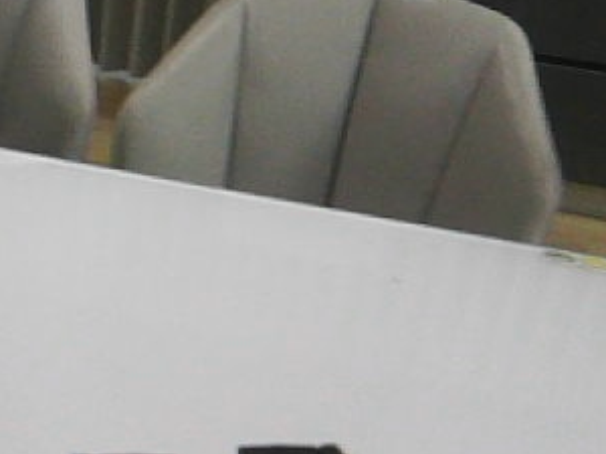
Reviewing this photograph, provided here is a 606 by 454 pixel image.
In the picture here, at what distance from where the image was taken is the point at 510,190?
105.6cm

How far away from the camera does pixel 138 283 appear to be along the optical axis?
0.684m

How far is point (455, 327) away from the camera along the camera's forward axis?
27.73 inches

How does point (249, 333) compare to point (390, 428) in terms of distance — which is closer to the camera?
point (390, 428)

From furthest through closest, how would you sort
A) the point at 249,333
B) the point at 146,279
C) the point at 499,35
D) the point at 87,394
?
the point at 499,35, the point at 146,279, the point at 249,333, the point at 87,394

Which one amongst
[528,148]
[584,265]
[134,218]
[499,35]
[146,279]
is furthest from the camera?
[499,35]

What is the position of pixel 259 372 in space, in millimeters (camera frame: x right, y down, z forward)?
(-26, 88, 600)

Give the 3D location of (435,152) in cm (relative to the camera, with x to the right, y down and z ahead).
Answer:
(14.5, -8.3, 113.6)

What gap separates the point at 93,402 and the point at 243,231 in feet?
0.973

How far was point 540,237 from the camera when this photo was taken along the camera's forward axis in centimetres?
104.0

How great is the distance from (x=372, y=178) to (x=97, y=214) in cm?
45.1

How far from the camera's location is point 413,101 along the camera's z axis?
3.762 ft

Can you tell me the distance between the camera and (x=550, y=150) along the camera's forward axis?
3.454 ft

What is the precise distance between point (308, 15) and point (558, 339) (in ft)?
1.920

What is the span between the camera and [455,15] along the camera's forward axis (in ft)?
3.792

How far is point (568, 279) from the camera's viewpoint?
0.821m

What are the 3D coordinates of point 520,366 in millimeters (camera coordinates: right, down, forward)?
(140, 91, 669)

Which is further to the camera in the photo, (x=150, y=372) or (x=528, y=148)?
(x=528, y=148)

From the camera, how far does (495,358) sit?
672 mm

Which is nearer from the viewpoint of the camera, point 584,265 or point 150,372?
point 150,372

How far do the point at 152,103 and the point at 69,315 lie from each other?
51.4 cm

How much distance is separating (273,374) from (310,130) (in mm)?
612
